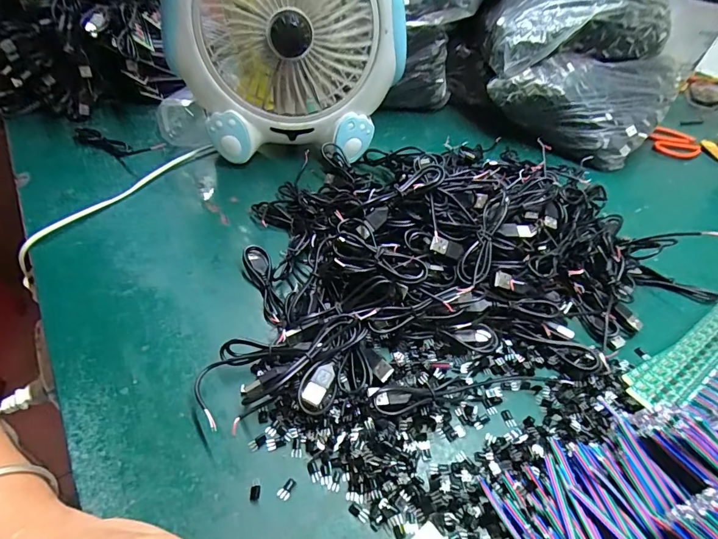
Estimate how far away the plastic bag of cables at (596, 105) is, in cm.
60.9
